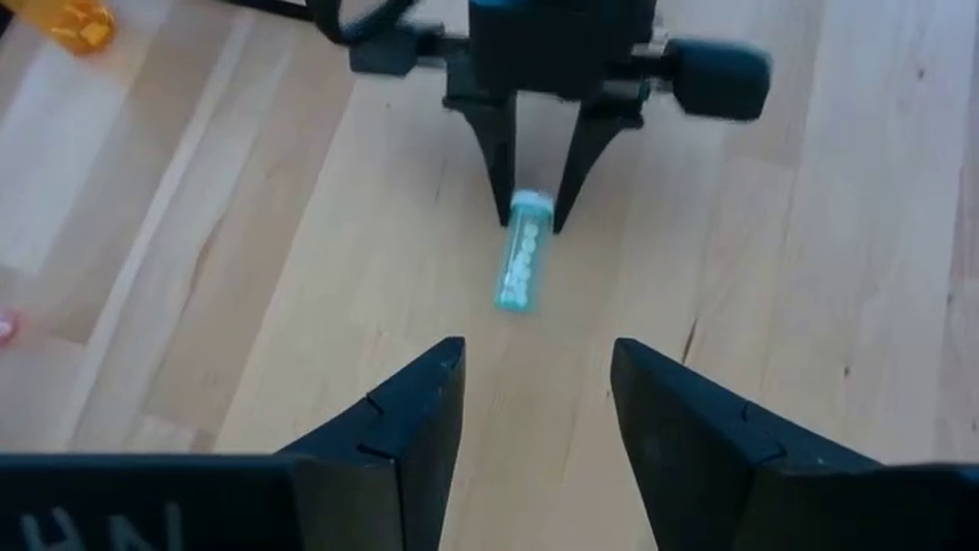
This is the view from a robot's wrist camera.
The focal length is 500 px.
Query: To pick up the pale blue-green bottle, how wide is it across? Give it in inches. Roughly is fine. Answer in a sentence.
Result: In reality, the pale blue-green bottle is 1 inch wide.
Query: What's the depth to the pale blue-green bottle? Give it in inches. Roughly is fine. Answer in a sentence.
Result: Relative to the camera, the pale blue-green bottle sits at a depth of 10 inches.
